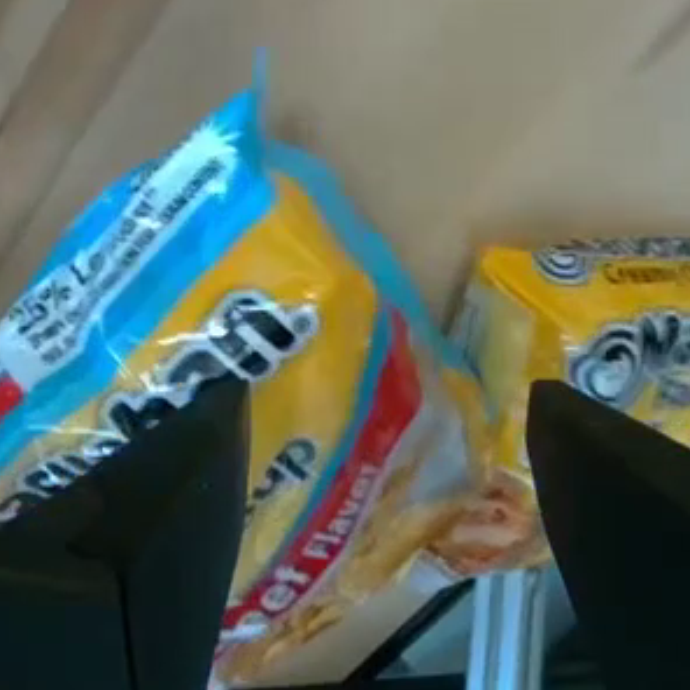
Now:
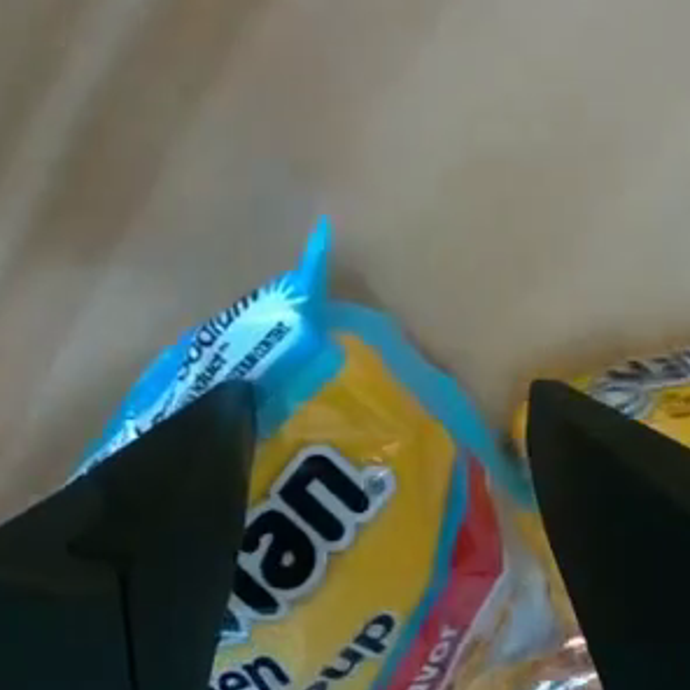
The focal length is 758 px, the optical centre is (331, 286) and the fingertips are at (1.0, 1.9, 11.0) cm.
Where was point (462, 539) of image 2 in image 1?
[383, 384]
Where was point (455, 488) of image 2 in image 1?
[378, 337]
